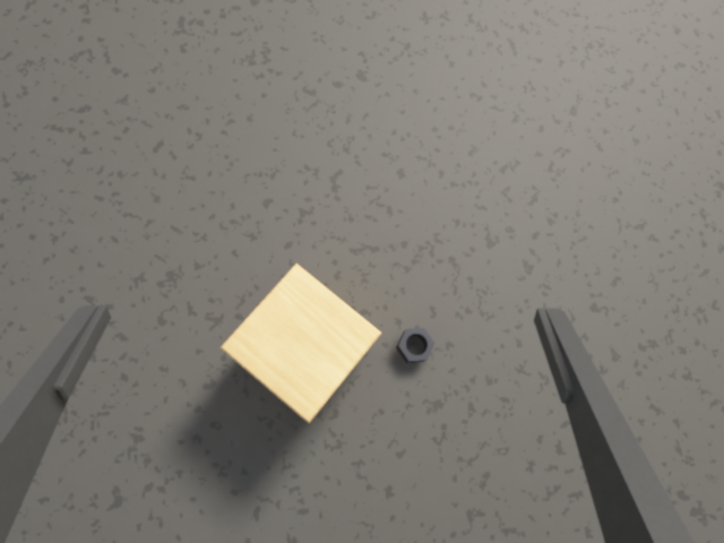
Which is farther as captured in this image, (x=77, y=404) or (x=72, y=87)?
(x=72, y=87)

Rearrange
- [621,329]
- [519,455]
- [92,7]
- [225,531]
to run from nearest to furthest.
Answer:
[225,531], [519,455], [621,329], [92,7]

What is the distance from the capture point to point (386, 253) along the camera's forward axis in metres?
0.285

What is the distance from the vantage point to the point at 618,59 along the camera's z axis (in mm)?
335

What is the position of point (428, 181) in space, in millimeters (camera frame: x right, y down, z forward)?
(37, -51, 299)

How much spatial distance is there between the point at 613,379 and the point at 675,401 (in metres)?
0.035

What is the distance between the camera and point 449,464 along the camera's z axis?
0.259m

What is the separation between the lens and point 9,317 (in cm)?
25.7

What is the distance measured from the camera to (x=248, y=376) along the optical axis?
261 millimetres

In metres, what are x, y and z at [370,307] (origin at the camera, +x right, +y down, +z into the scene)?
(0.004, 0.019, 0.276)

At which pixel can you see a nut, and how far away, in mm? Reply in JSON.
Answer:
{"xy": [423, 337], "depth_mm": 268}

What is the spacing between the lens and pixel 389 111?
309 mm

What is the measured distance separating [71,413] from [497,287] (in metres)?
0.219

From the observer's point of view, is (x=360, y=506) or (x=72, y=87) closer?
(x=360, y=506)

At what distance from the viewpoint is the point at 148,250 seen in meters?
0.273

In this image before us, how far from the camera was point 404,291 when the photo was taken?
0.920ft

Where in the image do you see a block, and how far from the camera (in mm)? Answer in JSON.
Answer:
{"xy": [301, 342], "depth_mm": 221}

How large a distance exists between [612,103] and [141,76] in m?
0.279

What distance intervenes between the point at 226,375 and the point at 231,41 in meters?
0.192
